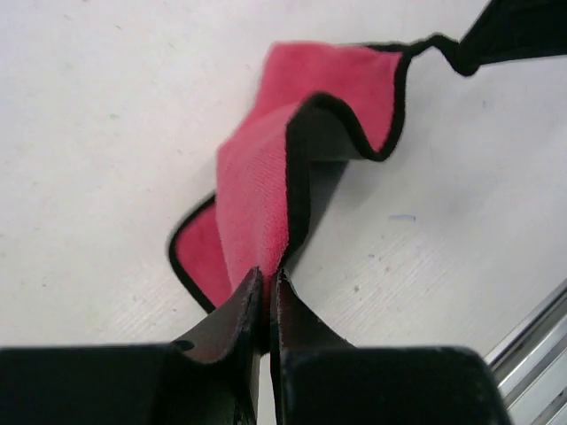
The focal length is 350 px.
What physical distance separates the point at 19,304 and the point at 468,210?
0.400 meters

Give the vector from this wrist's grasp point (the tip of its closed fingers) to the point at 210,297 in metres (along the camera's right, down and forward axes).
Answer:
(-0.058, 0.045, 0.140)

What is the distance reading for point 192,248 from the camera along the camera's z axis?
0.297m

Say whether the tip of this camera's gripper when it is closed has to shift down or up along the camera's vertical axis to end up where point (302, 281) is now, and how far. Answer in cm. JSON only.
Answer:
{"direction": "down", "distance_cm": 3.2}

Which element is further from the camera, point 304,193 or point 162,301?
point 162,301

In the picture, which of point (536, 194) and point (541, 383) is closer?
point (541, 383)

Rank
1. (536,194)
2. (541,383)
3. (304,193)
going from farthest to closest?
(536,194) → (541,383) → (304,193)

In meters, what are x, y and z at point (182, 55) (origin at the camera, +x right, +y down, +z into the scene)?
(-0.102, -0.152, 0.325)

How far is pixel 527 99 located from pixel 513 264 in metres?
0.159

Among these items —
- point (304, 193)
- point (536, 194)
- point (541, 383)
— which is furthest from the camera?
point (536, 194)

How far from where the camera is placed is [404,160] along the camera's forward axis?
1.035 feet

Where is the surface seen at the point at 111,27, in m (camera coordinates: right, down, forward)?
(-0.171, -0.180, 0.327)

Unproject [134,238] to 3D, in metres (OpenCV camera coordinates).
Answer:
(-0.135, 0.020, 0.300)

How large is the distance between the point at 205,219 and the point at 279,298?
20.8 cm

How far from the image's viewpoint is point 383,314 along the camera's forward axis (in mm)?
296

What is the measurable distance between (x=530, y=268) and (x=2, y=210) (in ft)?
1.543

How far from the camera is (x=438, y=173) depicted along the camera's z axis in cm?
31.4

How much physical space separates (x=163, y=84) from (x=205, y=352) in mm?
311

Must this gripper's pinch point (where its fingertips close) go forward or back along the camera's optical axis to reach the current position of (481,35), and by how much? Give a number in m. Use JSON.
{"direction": "forward", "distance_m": 0.030}

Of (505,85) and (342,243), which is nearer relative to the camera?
(342,243)

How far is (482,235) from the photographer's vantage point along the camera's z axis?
0.307 meters

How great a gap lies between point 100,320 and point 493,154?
0.379 meters

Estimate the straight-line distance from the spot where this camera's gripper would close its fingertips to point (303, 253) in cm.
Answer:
15.5

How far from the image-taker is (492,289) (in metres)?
0.301

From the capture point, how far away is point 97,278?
11.58 inches

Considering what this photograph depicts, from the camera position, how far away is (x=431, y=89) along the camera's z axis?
0.326 meters

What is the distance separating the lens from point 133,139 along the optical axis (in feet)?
1.024
